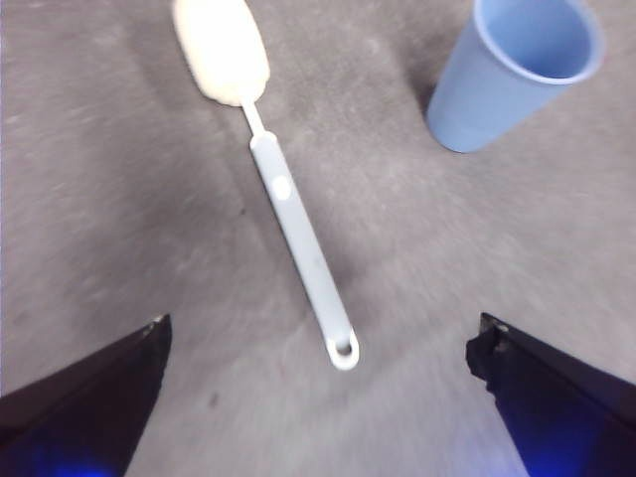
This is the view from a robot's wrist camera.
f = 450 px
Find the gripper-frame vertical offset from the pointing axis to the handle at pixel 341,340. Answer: 3.7 in down
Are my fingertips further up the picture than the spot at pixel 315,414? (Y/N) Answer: Y
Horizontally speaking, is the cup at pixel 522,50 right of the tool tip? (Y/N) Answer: Y
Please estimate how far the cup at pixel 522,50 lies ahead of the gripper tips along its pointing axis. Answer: 9.3 in
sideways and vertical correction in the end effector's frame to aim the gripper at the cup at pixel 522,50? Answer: 5.3 in right and 3.3 in up
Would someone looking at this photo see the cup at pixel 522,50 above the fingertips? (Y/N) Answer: Y
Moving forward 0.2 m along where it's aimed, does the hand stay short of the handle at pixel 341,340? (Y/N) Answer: N
